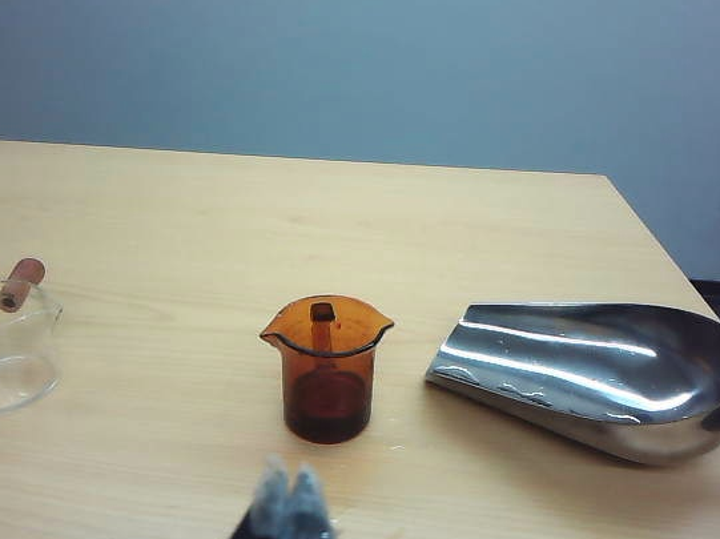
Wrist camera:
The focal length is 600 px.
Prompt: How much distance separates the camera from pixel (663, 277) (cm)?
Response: 51.1 cm.

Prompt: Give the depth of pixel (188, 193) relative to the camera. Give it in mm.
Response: 641 mm.

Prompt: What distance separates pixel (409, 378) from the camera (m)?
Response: 0.381 m.

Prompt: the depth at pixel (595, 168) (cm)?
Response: 183.9 cm.

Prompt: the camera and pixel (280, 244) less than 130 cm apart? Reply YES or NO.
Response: YES.

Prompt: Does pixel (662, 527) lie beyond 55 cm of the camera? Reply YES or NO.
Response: NO.

